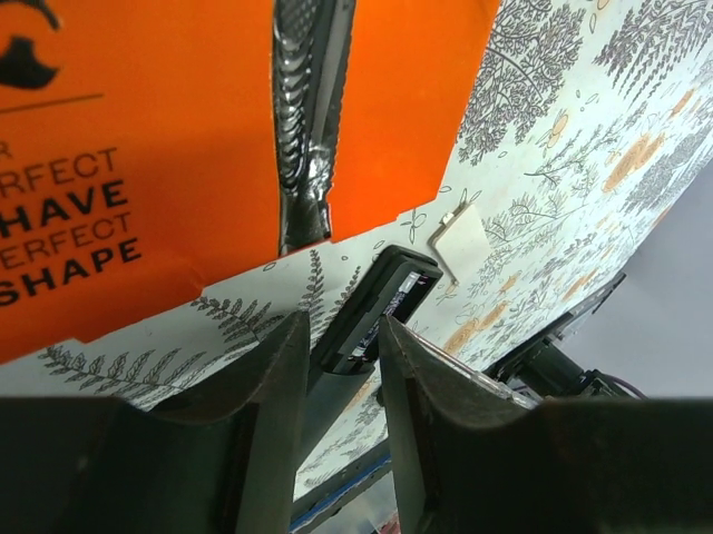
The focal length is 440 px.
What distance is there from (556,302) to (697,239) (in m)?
0.33

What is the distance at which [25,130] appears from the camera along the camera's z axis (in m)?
0.05

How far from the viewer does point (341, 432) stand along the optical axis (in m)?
0.27

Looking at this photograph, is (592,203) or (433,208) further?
(592,203)

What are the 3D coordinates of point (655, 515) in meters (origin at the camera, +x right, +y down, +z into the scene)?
(0.020, 0.016, 0.029)

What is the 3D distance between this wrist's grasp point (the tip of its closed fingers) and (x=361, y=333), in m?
0.02

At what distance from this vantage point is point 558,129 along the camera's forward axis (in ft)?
0.64

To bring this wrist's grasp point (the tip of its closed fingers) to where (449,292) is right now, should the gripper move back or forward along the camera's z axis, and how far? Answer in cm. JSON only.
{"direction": "forward", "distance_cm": 8.5}

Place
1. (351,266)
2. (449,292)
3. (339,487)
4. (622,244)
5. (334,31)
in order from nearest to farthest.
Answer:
(334,31) < (351,266) < (449,292) < (339,487) < (622,244)

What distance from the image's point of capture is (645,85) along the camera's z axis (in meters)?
0.23

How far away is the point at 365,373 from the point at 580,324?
27.11 inches

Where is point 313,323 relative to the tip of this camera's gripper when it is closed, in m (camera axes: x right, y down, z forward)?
(-0.011, 0.001, 0.013)

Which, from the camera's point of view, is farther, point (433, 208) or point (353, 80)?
point (433, 208)

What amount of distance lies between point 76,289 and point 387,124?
0.198 ft

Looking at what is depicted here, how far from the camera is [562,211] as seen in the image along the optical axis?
277mm

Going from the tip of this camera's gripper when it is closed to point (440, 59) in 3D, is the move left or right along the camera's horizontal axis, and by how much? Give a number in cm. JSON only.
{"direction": "right", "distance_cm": 1.9}

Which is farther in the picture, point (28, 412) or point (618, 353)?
point (618, 353)

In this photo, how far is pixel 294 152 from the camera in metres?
0.07

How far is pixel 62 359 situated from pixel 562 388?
0.53m

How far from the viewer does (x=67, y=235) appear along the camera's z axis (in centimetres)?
5.7

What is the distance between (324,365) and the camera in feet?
0.57

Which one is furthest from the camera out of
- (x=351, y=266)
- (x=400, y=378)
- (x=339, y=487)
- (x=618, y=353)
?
(x=618, y=353)

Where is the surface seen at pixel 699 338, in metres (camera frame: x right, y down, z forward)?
(0.540, 0.104, 0.663)

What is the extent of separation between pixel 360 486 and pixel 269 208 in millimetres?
397

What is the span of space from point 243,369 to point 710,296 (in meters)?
0.78

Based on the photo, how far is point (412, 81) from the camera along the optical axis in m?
0.08

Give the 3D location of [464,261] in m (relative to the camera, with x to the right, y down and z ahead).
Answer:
(0.058, -0.005, 0.217)
